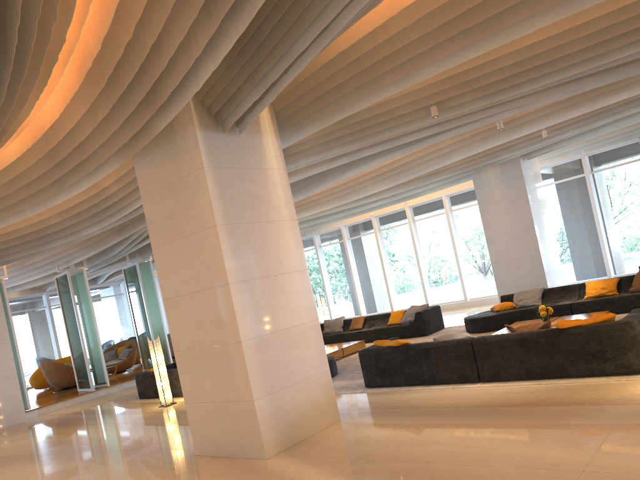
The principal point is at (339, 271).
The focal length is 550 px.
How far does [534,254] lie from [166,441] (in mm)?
9214

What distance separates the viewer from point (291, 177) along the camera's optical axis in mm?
9662

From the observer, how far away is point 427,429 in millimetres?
5608

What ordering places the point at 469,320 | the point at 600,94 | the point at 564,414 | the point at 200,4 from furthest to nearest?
the point at 469,320, the point at 600,94, the point at 564,414, the point at 200,4

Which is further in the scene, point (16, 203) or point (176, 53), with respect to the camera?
point (16, 203)

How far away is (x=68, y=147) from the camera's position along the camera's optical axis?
634 centimetres

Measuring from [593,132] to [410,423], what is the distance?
8.43 metres

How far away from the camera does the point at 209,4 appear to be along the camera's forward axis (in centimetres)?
392

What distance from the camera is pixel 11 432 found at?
37.8 feet

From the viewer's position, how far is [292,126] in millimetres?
6940

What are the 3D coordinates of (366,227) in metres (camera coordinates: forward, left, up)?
(19.18, -0.95, 1.55)

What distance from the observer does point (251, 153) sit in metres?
6.37

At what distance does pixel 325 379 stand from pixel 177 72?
3.76 meters

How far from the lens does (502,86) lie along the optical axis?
6969 millimetres

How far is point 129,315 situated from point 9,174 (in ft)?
56.0

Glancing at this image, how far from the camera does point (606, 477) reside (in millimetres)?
3704

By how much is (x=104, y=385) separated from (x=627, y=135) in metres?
14.7

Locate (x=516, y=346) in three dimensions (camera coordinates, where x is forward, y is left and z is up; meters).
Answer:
(6.63, -2.12, -0.89)

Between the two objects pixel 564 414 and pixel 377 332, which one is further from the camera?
pixel 377 332

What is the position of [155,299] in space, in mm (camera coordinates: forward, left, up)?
(16330, 5399, -816)

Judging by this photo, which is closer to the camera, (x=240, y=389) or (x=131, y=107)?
(x=131, y=107)

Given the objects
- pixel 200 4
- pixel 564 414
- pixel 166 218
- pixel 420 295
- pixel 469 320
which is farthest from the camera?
pixel 420 295

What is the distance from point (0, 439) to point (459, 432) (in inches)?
389
